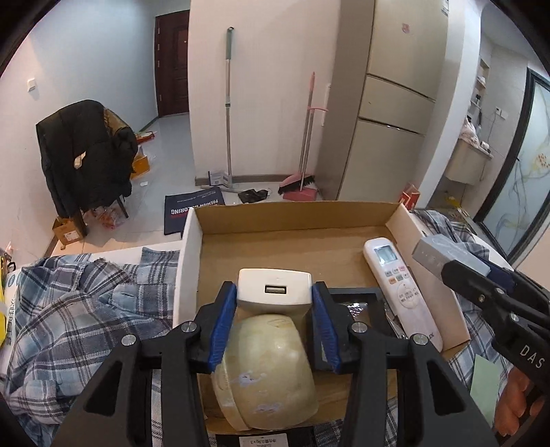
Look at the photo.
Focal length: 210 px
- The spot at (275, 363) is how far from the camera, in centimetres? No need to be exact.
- 8cm
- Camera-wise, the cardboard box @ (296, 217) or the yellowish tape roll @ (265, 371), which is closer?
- the yellowish tape roll
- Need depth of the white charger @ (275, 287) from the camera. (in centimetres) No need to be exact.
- 12cm
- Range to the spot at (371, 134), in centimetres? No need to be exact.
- 97cm
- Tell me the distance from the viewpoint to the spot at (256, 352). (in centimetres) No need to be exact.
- 8cm
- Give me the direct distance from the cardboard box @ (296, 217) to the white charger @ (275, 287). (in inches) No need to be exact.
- 4in
